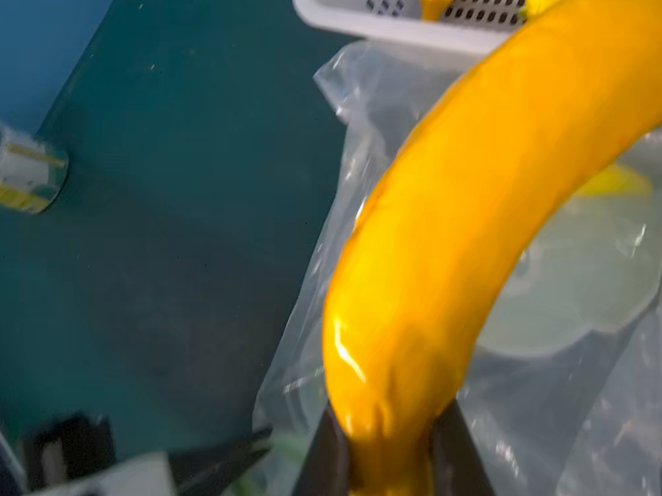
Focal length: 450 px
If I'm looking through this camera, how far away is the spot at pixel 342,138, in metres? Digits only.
0.374

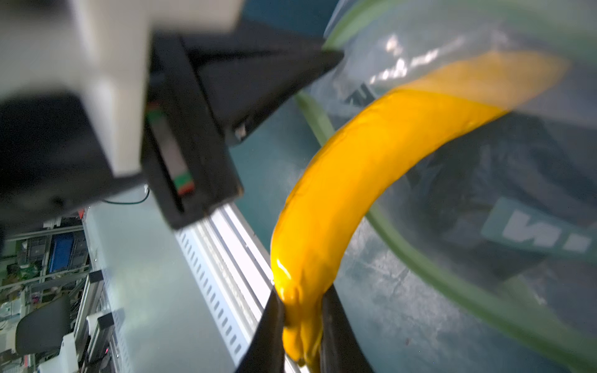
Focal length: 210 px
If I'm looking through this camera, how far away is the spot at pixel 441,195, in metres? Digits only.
0.140

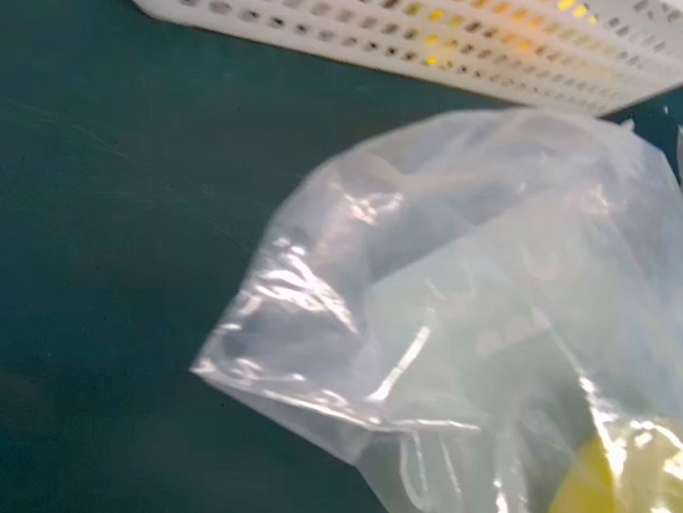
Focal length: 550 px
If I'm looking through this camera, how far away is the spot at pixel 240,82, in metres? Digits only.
0.204

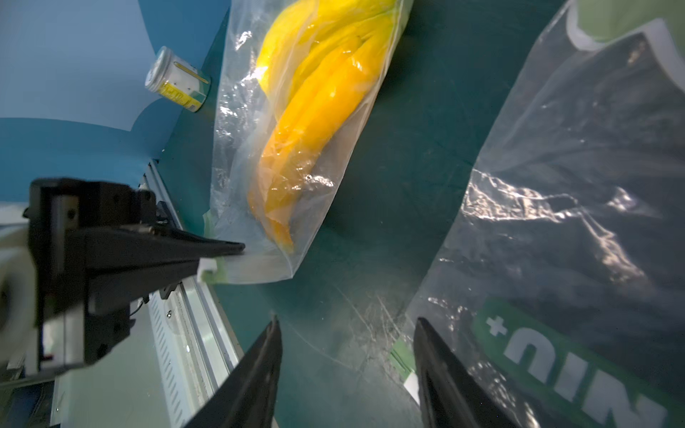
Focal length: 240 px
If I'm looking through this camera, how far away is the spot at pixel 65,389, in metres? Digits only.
0.545

